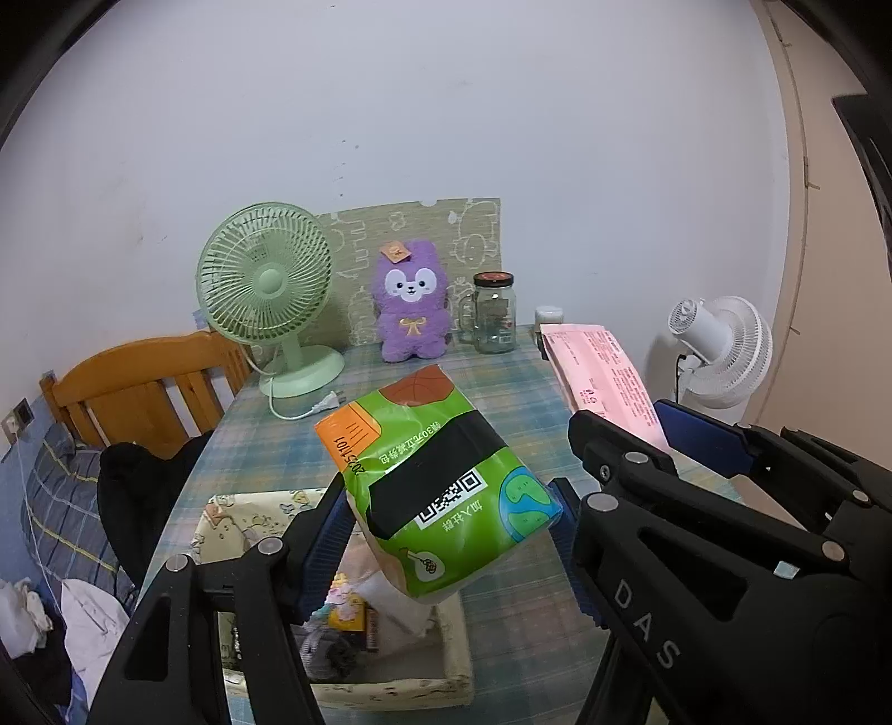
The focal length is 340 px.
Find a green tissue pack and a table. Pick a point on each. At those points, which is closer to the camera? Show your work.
Green tissue pack: at (439, 491), depth ≈ 9.8 cm
Table: at (502, 391), depth ≈ 51.9 cm
Depths: 9.8 < 51.9
Closer: green tissue pack
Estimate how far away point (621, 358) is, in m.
0.155
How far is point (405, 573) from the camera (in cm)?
8.9
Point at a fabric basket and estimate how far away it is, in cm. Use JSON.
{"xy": [456, 677], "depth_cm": 12.4}
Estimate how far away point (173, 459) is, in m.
0.706
